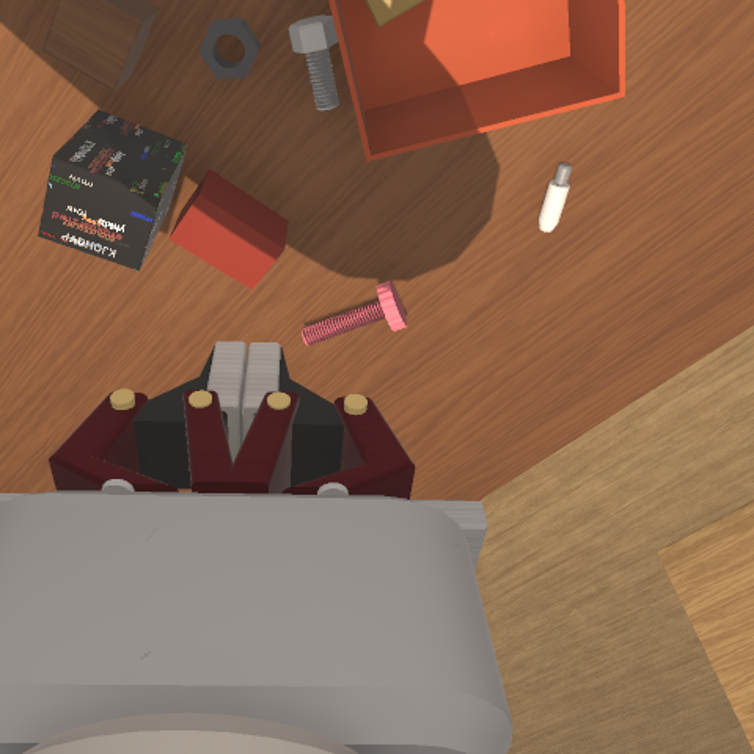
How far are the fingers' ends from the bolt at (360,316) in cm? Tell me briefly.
35.5 cm.
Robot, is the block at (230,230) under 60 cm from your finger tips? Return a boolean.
true
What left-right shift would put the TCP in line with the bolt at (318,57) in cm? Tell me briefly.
From here, 2.1 cm right.
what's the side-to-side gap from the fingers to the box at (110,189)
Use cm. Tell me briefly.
10.0 cm left, approximately.
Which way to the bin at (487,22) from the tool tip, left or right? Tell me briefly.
Looks like right.
